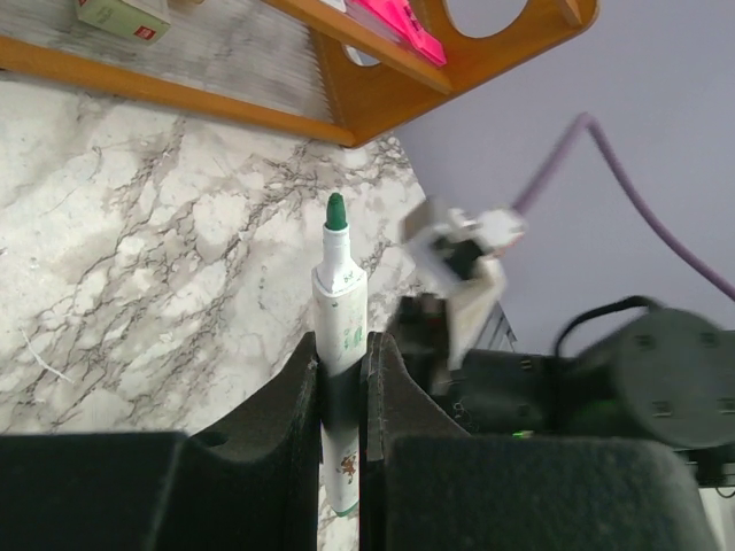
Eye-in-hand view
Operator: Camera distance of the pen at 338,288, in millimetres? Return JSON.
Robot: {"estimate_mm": 105}
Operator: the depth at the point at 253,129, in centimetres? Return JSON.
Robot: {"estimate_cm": 50.0}
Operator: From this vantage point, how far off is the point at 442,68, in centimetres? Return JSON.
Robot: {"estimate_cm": 52.7}
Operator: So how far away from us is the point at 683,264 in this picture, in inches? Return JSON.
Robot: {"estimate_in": 27.3}
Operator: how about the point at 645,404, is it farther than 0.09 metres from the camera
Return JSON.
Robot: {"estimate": true}
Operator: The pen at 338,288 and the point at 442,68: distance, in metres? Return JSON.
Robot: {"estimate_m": 0.484}
